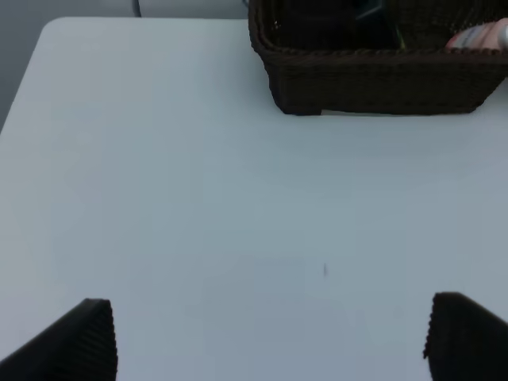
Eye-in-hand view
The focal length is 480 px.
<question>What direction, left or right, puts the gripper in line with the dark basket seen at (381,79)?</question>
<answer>Right</answer>
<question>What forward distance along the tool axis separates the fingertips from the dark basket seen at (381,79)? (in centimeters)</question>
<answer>39.9cm</answer>
